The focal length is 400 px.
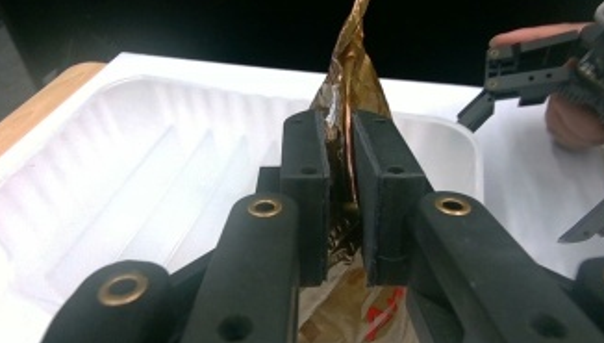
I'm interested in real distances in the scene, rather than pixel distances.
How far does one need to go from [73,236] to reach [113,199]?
3.4 cm

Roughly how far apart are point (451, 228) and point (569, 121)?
0.912 feet

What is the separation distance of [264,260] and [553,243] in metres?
0.277

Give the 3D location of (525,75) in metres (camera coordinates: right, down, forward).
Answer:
(0.145, -0.063, 0.255)

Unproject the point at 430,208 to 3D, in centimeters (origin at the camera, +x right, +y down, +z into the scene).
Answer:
(2.4, 0.7, 7.5)

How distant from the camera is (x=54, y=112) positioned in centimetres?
41.6

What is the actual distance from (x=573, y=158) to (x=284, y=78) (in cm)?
28.5

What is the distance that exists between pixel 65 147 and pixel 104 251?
2.56 inches

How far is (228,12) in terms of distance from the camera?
106.8 centimetres

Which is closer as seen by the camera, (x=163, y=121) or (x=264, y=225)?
(x=264, y=225)

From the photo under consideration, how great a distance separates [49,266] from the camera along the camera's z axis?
0.709 feet

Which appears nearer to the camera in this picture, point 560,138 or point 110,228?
point 110,228

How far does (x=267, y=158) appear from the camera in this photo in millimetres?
281

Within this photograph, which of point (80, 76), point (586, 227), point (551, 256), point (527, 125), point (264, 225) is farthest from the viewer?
point (80, 76)

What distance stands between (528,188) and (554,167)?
0.119ft

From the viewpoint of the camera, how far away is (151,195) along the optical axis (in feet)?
0.902

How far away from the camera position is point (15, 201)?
0.211m

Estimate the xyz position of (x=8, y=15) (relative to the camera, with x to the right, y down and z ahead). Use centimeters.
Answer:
(-83.4, -44.2, 113.4)

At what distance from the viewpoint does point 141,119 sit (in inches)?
11.10

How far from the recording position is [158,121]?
287 mm

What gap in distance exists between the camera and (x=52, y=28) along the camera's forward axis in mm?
1261

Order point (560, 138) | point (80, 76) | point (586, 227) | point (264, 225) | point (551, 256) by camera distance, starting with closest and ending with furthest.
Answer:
point (264, 225) < point (586, 227) < point (551, 256) < point (560, 138) < point (80, 76)

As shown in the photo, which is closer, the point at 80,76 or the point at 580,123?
the point at 580,123
